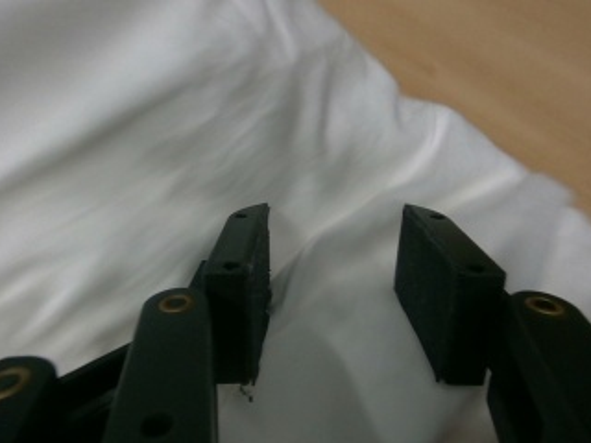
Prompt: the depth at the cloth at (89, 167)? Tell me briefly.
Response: Maybe 15.1 centimeters.

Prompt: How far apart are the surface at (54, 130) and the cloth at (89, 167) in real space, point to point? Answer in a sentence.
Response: I get 2.6 centimeters.

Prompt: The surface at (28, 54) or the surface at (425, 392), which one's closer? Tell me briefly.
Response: the surface at (425, 392)

